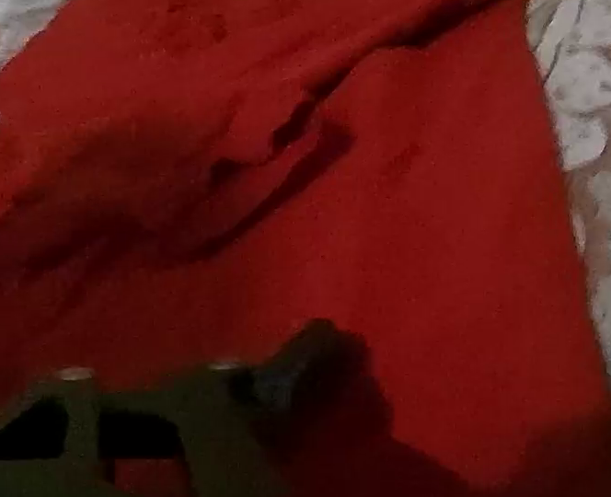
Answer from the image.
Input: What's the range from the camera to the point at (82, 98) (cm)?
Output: approximately 38.8 cm
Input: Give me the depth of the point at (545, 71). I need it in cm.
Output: approximately 27.3 cm
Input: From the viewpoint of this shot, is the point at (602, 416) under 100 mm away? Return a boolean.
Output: false
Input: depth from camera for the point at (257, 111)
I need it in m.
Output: approximately 0.265 m
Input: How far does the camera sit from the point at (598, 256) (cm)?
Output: approximately 17.5 cm
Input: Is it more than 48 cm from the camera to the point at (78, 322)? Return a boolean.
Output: false
